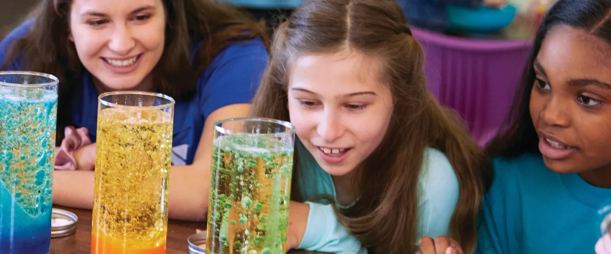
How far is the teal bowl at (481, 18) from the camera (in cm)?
305.6
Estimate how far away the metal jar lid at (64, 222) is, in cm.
170.4
